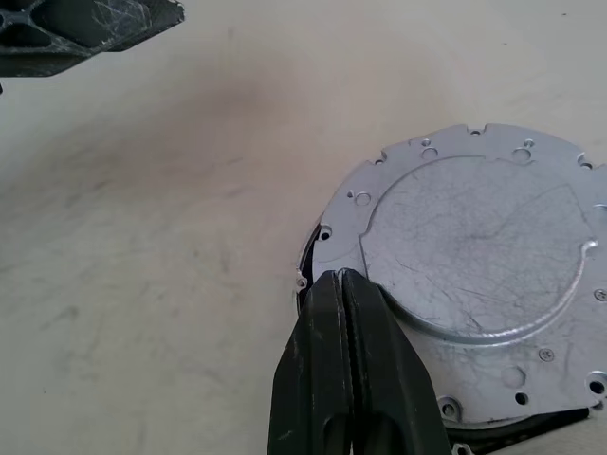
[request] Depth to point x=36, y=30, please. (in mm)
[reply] 83 mm
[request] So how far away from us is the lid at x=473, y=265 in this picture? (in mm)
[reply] 94 mm
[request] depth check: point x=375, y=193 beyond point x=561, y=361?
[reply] yes
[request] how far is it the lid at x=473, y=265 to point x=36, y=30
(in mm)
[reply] 116 mm
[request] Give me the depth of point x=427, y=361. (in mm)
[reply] 85 mm
